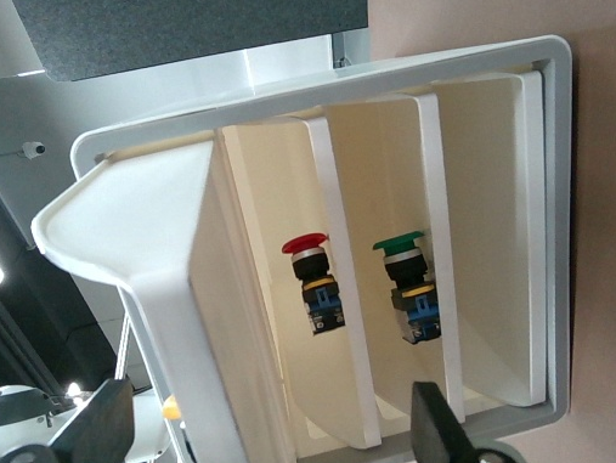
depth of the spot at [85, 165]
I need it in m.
0.251 m
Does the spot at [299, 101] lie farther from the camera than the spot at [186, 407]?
yep
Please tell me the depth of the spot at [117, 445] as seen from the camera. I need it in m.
0.138 m
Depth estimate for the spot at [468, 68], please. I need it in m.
0.267 m
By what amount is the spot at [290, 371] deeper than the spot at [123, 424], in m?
0.275 m
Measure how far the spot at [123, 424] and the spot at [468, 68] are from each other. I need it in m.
0.246 m
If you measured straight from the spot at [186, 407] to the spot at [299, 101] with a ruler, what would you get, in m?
0.189 m
